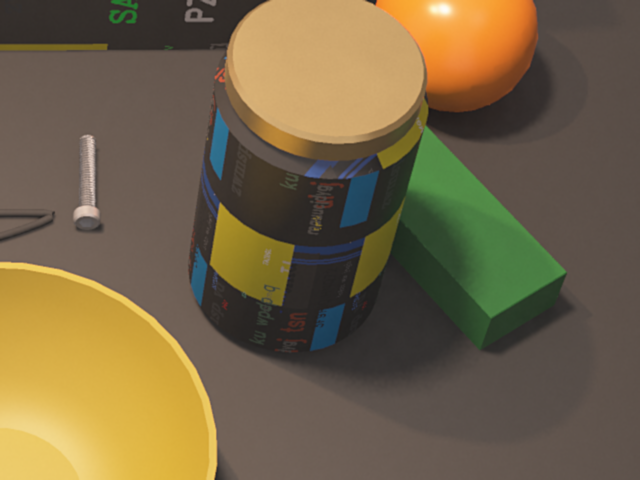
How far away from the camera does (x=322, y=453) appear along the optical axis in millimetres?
889

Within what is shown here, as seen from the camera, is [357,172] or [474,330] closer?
[357,172]

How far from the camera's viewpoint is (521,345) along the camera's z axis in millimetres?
939

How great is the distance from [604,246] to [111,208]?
0.781ft

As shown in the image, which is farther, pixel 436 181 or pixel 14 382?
pixel 436 181

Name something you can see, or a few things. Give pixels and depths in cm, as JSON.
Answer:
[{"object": "bolt", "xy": [87, 186], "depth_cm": 94.8}]

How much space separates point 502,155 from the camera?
3.303ft

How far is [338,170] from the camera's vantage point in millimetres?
812

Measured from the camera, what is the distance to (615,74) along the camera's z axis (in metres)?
1.051

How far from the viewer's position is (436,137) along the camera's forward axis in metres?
0.972

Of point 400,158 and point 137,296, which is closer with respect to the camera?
point 400,158

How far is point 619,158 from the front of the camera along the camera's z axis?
3.334 feet

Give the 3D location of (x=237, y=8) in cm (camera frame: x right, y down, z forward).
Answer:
(-4.1, -11.4, 99.9)

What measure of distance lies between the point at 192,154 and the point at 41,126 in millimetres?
74

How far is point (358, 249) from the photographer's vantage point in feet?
2.823

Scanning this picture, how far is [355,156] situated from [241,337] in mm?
136

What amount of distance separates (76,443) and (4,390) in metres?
0.039

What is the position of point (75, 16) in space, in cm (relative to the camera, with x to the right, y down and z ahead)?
(-11.9, -10.9, 98.9)
